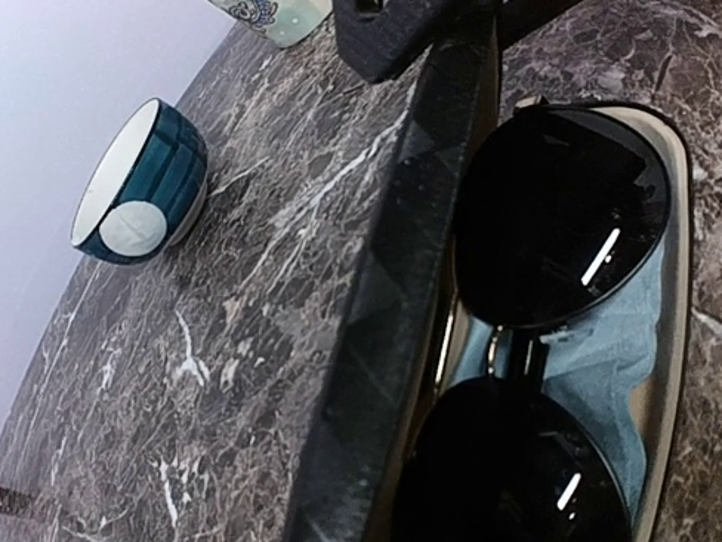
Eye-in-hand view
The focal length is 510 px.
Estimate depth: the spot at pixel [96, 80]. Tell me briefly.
0.473 metres or so.

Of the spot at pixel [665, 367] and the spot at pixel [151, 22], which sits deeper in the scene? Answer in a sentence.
The spot at pixel [151, 22] is deeper.

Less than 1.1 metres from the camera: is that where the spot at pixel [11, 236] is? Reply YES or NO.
YES

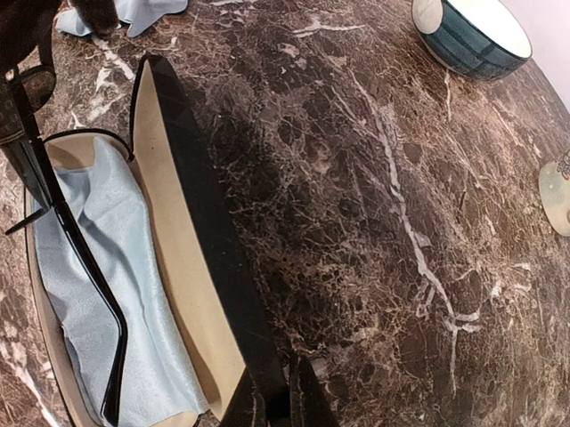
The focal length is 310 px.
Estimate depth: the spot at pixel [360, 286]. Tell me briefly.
0.157 metres or so.

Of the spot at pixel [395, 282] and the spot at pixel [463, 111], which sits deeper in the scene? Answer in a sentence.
The spot at pixel [463, 111] is deeper.

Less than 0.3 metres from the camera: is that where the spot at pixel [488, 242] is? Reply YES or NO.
YES

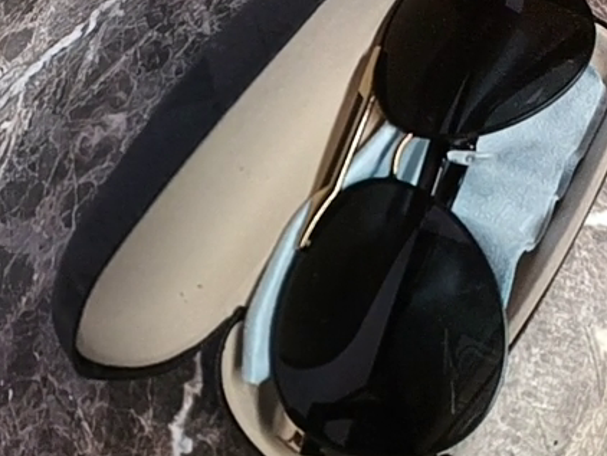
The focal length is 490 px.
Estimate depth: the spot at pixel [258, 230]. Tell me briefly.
0.114 metres or so.

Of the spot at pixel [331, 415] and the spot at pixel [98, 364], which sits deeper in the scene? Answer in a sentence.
The spot at pixel [331, 415] is deeper.

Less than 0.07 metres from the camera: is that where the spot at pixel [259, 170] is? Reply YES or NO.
NO

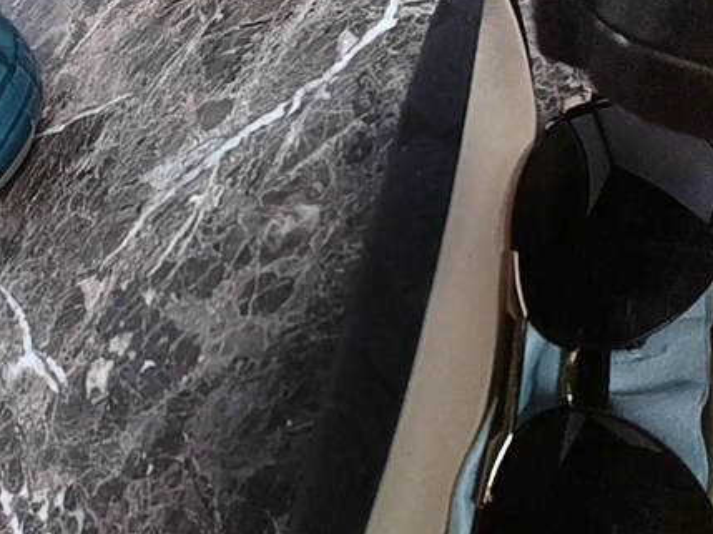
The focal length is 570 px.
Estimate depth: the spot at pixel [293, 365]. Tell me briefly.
0.166 metres or so.

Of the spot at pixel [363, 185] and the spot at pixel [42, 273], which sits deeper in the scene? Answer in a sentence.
The spot at pixel [42, 273] is deeper.

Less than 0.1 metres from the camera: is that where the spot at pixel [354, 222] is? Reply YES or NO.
NO

